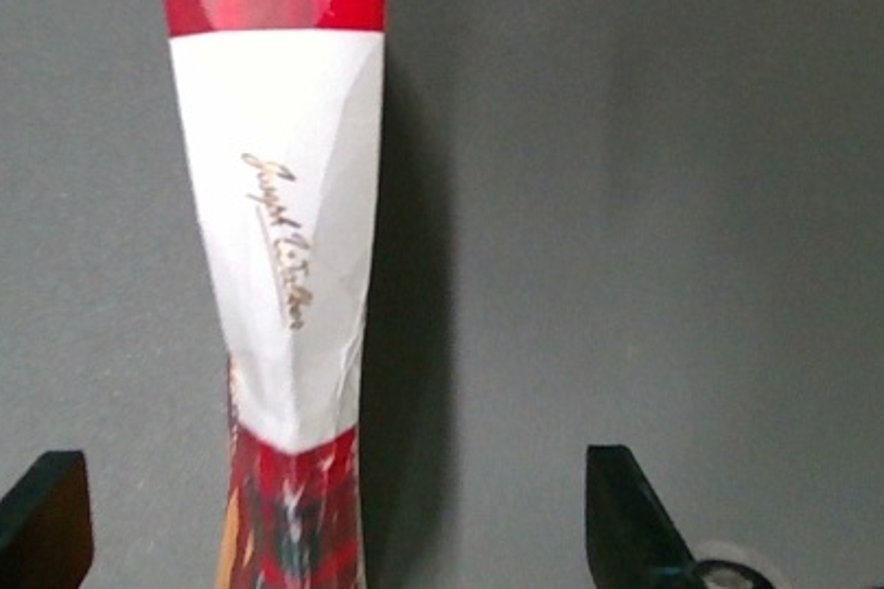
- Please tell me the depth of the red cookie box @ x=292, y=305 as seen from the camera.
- Approximately 14.6 cm.
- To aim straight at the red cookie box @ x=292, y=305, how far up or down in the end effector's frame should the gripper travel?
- Up by 3.4 cm.
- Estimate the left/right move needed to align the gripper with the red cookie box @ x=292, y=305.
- Left by 0.5 cm.
